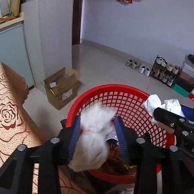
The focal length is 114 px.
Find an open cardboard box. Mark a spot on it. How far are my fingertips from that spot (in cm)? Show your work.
Where the fingertips would meet: pixel (96, 121), depth ~ 13.1 cm
Open cardboard box: pixel (60, 87), depth ~ 88.8 cm
Forward = object depth - fingertip depth = 88.8 - 13.1 = 75.7 cm
Right of the fingertips ~ -29.4 cm
Down from the fingertips ~ -7.1 cm
Total distance = sqrt(forward**2 + right**2 + down**2) = sqrt(75.7**2 + (-29.4)**2 + (-7.1)**2) = 81.5 cm
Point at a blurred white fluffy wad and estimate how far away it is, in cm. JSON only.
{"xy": [94, 134], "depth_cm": 10.7}
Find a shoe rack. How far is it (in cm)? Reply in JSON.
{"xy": [165, 72], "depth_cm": 136.7}
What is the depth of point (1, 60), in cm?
65.9
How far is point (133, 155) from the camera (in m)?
0.065
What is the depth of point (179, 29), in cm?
107.8
